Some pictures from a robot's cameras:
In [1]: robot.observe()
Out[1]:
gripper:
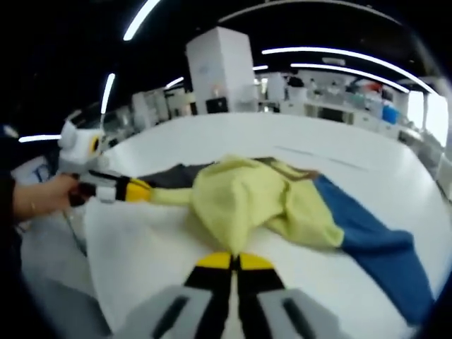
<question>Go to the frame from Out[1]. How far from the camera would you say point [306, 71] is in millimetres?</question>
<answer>4267 millimeters</answer>
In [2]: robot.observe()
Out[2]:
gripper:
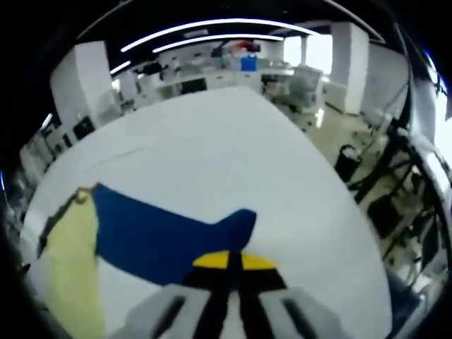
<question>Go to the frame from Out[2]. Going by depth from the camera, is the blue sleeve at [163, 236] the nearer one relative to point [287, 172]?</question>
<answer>yes</answer>
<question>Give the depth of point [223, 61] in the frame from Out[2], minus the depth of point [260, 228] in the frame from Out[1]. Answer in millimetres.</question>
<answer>4061 millimeters</answer>
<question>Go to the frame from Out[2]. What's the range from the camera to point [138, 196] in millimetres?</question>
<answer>255 millimeters</answer>
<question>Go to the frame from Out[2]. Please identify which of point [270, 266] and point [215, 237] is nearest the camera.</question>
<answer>point [270, 266]</answer>
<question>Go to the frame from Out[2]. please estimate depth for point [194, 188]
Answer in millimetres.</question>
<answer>257 millimeters</answer>
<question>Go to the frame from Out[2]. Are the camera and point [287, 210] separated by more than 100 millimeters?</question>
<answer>yes</answer>
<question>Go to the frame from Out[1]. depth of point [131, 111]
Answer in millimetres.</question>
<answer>4182 millimeters</answer>
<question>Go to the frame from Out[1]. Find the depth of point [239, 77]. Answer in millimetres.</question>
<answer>2397 millimeters</answer>
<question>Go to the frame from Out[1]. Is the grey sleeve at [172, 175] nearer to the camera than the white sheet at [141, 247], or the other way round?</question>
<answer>the white sheet</answer>
